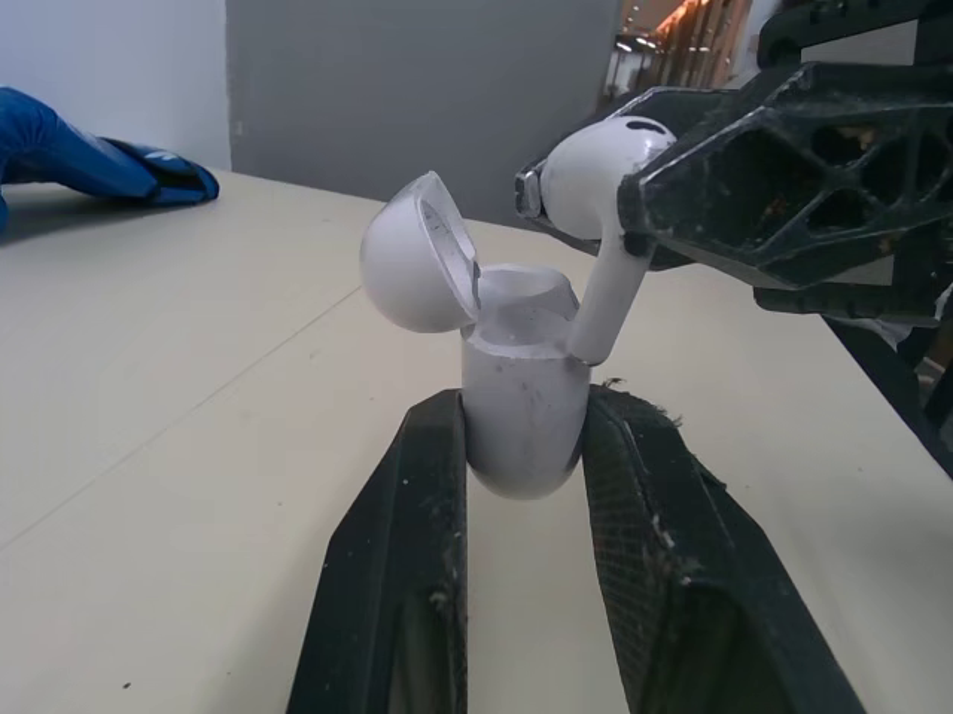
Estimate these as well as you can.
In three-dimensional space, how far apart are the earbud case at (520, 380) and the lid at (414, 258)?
2 centimeters or so.
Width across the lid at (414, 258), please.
The lid at (414, 258): about 2 centimeters.
